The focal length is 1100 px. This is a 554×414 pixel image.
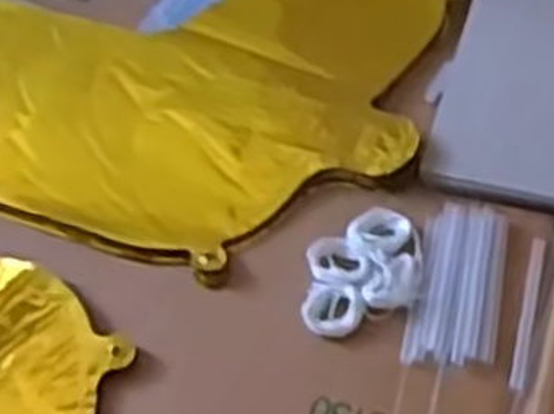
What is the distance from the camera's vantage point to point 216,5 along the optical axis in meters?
0.646

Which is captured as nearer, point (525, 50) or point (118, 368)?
point (118, 368)

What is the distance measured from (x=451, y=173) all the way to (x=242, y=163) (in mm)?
107

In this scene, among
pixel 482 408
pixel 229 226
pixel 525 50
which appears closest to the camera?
pixel 482 408

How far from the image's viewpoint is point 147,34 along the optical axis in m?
0.624

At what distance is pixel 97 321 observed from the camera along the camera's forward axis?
521mm

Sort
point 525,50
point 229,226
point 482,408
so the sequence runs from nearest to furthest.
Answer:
1. point 482,408
2. point 229,226
3. point 525,50

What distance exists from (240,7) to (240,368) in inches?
9.48

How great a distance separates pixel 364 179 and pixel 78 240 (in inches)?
5.68

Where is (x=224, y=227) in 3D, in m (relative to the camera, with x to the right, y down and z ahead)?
(-0.025, 0.010, 0.543)

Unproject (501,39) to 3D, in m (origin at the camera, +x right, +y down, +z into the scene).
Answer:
(0.127, -0.094, 0.610)

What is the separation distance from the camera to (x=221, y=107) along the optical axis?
58.8cm

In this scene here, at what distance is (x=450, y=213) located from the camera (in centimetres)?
54.2

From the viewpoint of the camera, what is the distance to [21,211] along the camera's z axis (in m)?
0.565

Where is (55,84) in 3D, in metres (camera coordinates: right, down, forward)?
(-0.119, -0.066, 0.606)

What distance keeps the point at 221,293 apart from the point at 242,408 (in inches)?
2.34

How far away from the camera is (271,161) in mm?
564

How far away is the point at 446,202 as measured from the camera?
21.50 inches

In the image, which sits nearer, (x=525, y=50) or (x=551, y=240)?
(x=551, y=240)

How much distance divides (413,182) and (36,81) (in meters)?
0.214

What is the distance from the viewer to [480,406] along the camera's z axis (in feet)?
1.601

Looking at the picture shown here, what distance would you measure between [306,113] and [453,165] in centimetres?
8.3
